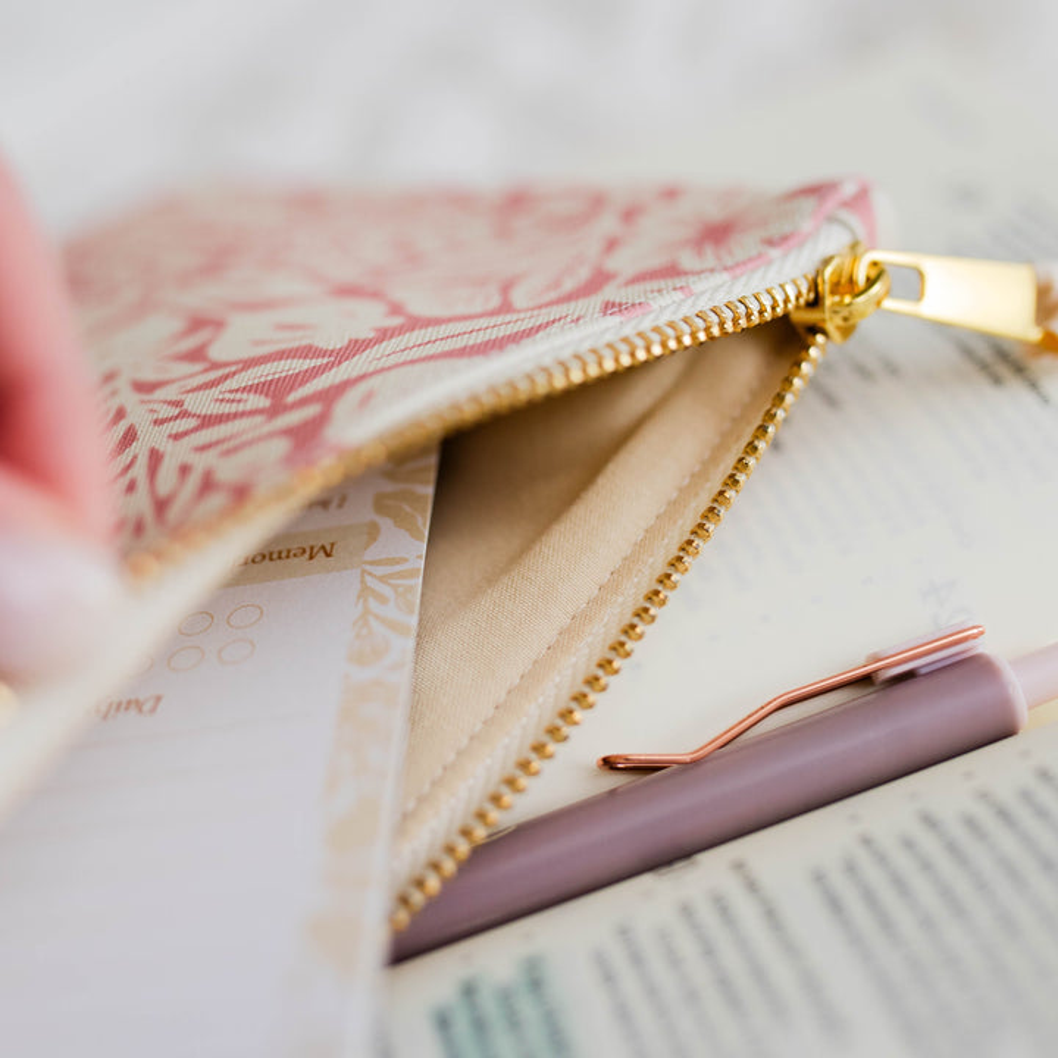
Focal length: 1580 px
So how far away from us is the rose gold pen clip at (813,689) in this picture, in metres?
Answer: 0.162 metres
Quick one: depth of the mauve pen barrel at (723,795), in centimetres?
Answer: 15.4 centimetres
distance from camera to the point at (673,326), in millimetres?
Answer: 161 millimetres
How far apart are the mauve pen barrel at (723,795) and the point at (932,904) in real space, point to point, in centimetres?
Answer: 2.2 centimetres
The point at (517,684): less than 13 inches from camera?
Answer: yes
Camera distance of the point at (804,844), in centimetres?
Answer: 15.2 centimetres
